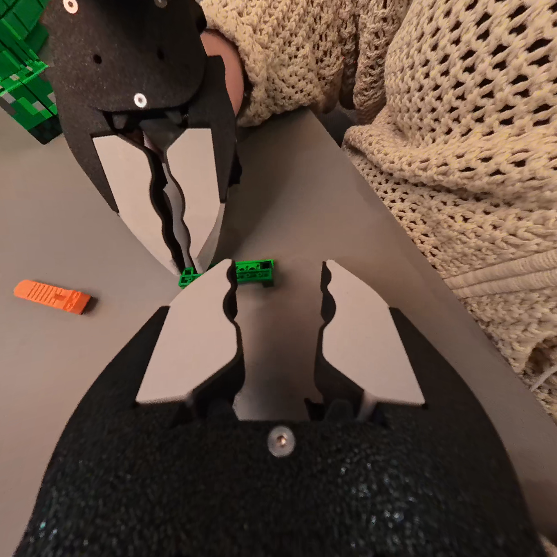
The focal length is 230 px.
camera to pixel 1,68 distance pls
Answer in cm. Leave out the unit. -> 24.5
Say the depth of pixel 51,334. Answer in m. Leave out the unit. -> 0.179
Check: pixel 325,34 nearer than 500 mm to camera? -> yep
